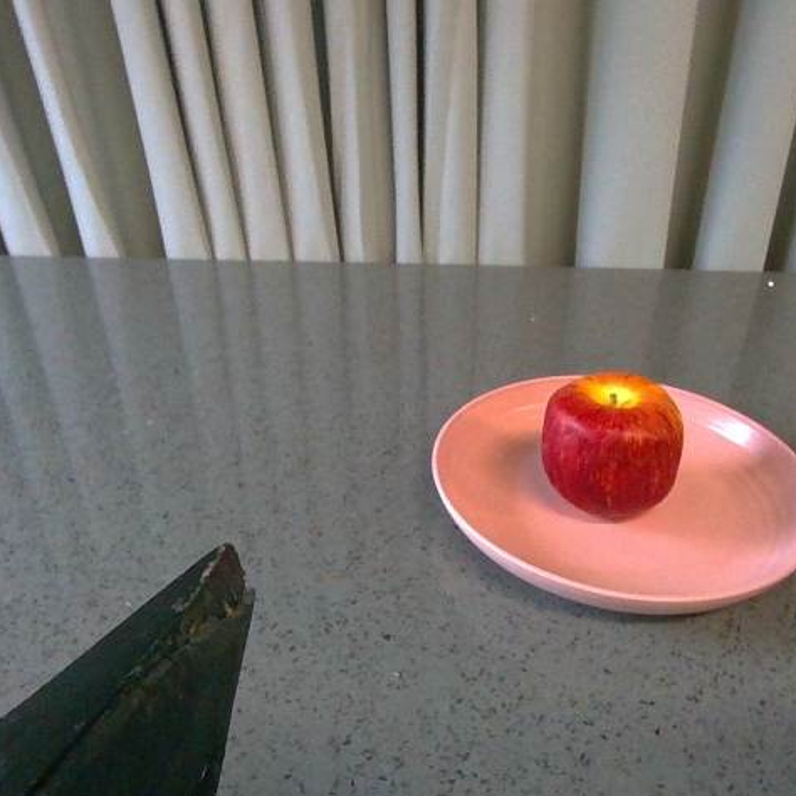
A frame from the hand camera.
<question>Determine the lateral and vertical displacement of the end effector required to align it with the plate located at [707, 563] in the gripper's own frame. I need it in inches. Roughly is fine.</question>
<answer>Right by 4 in, down by 6 in.</answer>
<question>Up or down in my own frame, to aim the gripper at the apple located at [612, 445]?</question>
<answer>Down.</answer>
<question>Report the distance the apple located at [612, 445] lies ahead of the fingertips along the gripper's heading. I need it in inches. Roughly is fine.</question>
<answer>7 in.</answer>
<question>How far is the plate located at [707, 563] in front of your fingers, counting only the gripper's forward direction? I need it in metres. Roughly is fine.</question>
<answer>0.16 m.</answer>
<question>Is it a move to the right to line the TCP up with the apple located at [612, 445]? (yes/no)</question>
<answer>Yes.</answer>
